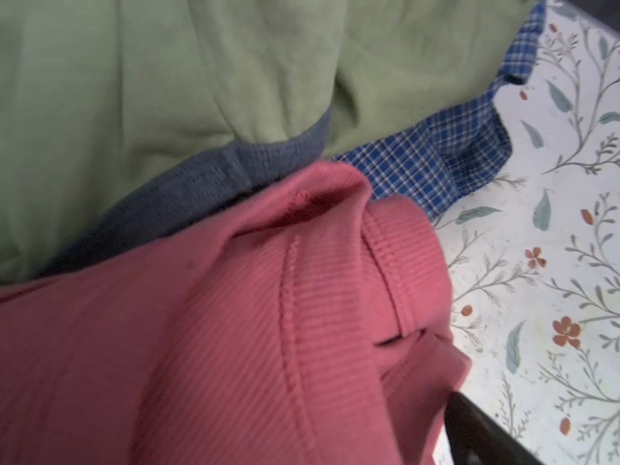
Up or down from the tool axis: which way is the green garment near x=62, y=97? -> up
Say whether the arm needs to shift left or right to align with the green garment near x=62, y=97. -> left
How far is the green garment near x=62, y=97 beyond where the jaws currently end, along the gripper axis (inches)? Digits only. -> 0.8
